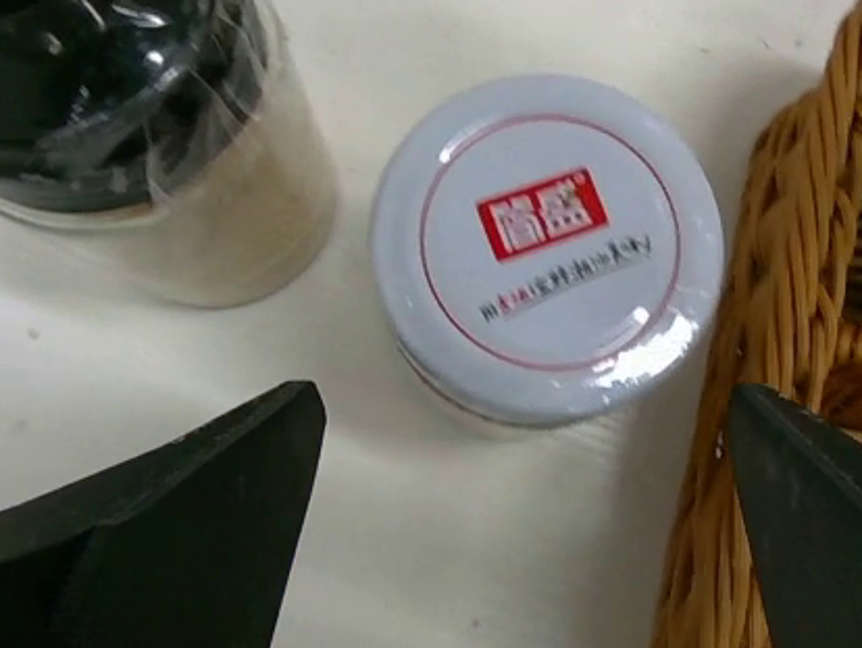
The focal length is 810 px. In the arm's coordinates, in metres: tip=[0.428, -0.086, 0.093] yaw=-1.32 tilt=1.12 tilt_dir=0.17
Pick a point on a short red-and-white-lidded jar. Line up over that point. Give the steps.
Short red-and-white-lidded jar: at (544, 244)
Going straight down, the gripper lands at: (521, 401)
Error right in the image ≈ 0.002 m
Error up in the image ≈ 0.024 m
Image right, in the arm's axes = (cos(yaw), sin(yaw)) = (cos(-1.32), sin(-1.32)) = (0.248, -0.969)
Image up, in the arm's axes = (-sin(yaw), cos(yaw)) = (0.969, 0.248)
Move = error right · image right + error up · image up = 0.002 · (0.248, -0.969) + 0.024 · (0.969, 0.248) = (0.024, 0.004) m
Target = tip + move = (0.428, -0.086) + (0.024, 0.004) = (0.452, -0.082) m
Length of the move = √(0.024² + 0.004²) = 0.024 m
Lined up to begin with (within 0.02 m)? 0.024 ≥ 0.02, so no
